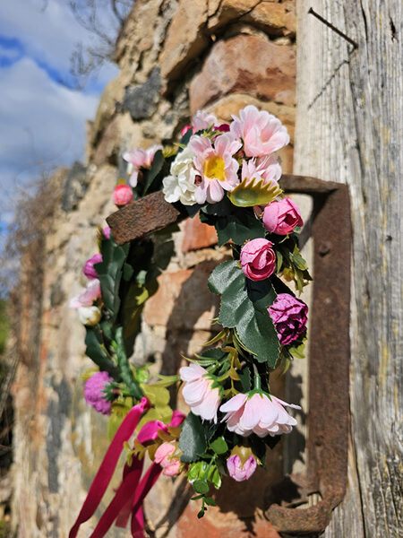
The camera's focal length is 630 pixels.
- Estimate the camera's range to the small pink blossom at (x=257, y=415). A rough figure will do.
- 349 mm
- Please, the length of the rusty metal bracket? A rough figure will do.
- 238 mm
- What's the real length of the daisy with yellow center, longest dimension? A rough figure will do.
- 40 mm
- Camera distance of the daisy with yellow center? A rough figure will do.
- 381 mm
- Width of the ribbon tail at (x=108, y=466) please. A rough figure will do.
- 10 mm
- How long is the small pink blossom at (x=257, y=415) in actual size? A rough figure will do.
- 42 mm
